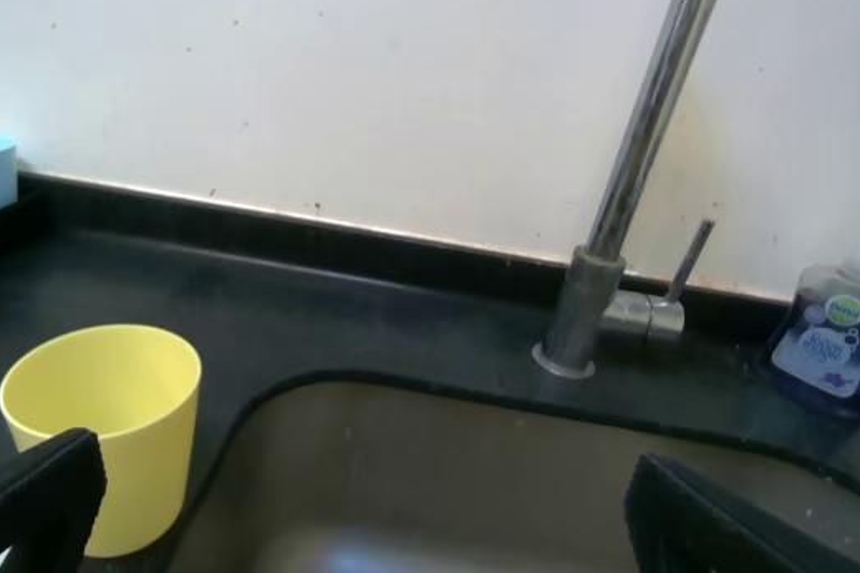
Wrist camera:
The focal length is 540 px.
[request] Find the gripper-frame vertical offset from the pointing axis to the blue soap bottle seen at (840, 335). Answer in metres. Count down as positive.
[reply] 0.140
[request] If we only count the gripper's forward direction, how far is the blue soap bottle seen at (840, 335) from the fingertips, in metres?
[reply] 0.255
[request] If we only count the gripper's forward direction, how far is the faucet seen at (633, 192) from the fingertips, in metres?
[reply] 0.267
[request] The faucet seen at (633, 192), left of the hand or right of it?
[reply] right
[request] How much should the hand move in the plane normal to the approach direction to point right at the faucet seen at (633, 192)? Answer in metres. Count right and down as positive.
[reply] (0.168, 0.039)
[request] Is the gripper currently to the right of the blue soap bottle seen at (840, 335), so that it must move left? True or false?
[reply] false
